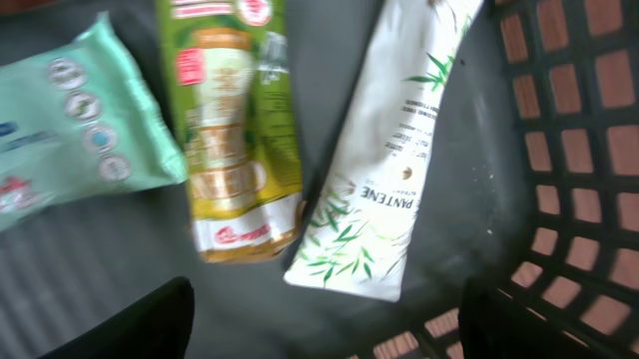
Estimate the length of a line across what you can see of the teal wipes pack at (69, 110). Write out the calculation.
True span ≈ 6.7 cm
Opposite edges: (53, 50), (92, 194)
Span in the image = √((92 - 53)² + (194 - 50)²) = 149 px
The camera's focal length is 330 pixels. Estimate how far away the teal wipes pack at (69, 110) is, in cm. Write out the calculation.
Distance from the camera = focal length × true span / span in the image = 330 × 6.7 / 149 = 14.8 cm
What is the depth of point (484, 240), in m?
0.232
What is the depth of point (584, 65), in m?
0.163
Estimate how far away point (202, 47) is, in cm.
13.8
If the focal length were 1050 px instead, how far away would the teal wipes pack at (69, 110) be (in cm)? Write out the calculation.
Distance from the camera = focal length × true span / span in the image = 1050 × 6.7 / 149 = 47.2 cm
